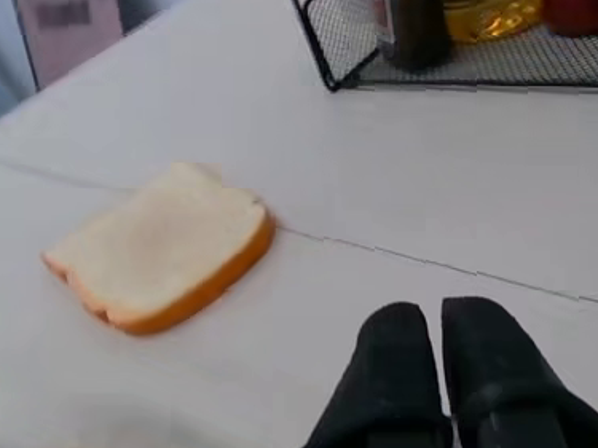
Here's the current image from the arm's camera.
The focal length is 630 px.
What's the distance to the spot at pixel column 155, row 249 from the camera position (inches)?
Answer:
Close to 14.1 inches.
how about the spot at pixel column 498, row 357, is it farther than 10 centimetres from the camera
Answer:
No
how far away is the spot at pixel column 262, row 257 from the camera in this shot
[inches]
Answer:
Around 13.3 inches.
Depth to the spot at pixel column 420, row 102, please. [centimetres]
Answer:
Around 40.1 centimetres.
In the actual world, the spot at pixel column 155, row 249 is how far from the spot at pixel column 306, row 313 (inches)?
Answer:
The distance is about 4.3 inches.
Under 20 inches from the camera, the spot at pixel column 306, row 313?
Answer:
Yes
